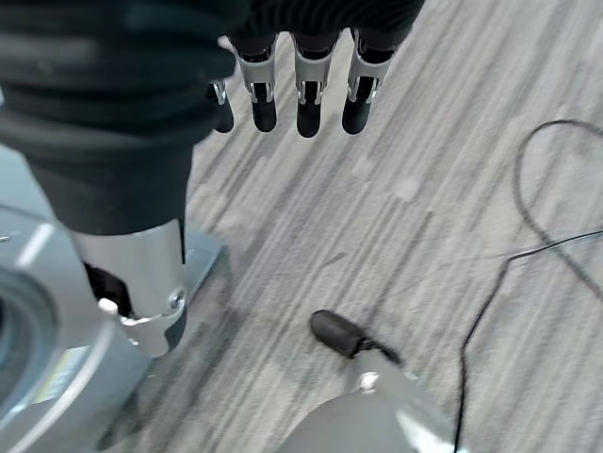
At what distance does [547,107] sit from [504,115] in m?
0.102

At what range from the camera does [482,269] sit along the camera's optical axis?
2.019 feet

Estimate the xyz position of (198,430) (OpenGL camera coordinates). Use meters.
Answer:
(-0.182, -0.391, -0.611)

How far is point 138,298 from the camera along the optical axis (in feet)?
0.212

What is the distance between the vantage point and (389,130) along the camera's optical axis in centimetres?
72.5

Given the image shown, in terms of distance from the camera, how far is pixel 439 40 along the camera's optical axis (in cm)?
77.6

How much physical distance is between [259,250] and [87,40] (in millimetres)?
651

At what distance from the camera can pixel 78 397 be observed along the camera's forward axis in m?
0.416

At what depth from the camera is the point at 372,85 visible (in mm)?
121

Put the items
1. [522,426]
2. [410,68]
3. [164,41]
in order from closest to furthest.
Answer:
[164,41] → [522,426] → [410,68]

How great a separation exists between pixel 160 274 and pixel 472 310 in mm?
680

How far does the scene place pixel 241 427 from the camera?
0.599 meters

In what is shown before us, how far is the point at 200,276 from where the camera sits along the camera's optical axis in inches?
26.26

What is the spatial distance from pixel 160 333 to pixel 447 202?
2.330 ft

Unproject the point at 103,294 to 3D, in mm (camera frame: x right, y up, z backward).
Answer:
(-39, -12, -63)

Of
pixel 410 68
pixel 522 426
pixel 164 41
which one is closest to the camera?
pixel 164 41

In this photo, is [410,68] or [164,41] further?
[410,68]

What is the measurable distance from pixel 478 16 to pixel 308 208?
2.274 ft

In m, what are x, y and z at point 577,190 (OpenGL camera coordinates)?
(0.623, 0.107, -0.632)

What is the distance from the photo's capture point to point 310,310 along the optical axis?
637mm

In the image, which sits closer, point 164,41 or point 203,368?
point 164,41

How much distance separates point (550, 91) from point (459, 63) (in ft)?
0.722
